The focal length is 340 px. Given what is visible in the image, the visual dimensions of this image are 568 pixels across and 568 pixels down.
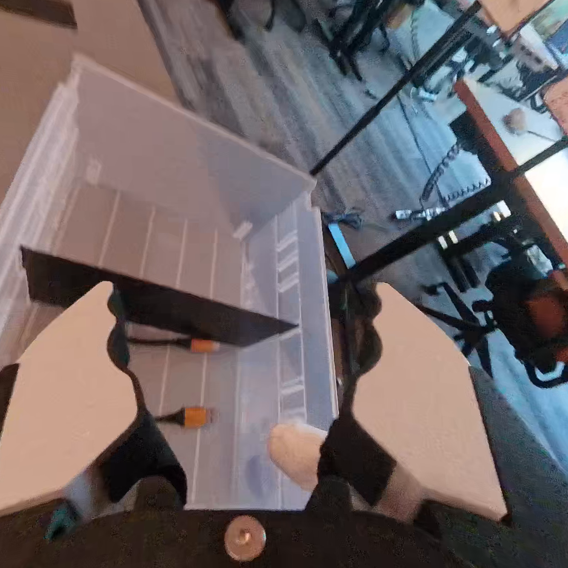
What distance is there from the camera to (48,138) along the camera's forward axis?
192 mm

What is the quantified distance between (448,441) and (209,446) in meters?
0.240

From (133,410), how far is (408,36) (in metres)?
5.007

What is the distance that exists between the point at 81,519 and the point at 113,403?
0.070ft

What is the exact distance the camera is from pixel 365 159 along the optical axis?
238.2 cm

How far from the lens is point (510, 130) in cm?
130.9

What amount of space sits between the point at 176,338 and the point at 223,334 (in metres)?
0.041

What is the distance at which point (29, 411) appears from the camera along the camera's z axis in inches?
2.58

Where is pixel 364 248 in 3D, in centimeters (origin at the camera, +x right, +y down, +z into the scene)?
(41.4, -18.1, 192.9)

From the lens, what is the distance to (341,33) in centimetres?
269.2

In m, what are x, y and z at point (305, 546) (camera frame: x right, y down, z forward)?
(0.003, 0.038, 0.048)

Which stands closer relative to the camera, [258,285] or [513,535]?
[513,535]

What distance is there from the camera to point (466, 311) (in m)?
1.955

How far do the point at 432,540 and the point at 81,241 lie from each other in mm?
304

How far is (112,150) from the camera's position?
283mm

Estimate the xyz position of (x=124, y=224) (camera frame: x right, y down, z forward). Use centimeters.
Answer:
(-14.9, -5.4, 30.5)

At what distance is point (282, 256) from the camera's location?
33.0 centimetres

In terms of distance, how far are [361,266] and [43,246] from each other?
1.504 m

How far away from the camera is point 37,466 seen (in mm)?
56

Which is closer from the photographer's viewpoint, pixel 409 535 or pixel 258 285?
pixel 409 535
